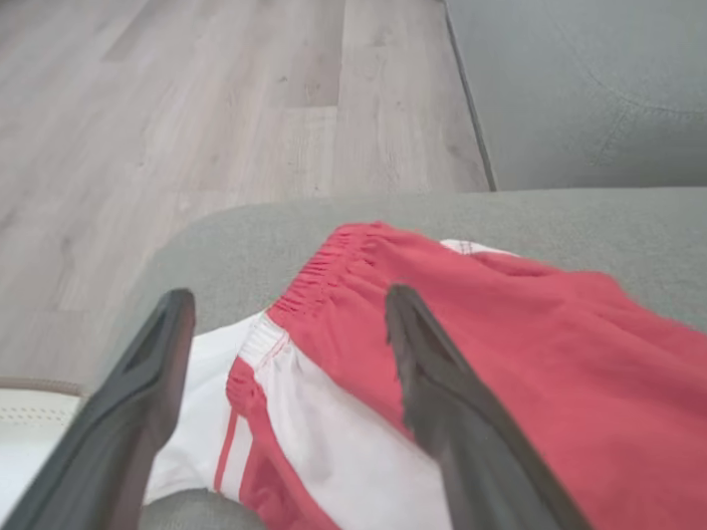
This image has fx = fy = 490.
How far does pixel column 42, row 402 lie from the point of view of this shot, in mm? About 503 millimeters from the camera.
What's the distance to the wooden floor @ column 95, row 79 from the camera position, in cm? Looks like 129.7 centimeters.
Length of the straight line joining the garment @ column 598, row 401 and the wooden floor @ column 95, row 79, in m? Straight line: 1.495 meters.
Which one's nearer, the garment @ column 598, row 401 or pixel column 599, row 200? That would be the garment @ column 598, row 401.
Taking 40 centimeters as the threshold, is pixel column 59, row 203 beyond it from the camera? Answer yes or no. yes
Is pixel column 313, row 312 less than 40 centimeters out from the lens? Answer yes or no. yes
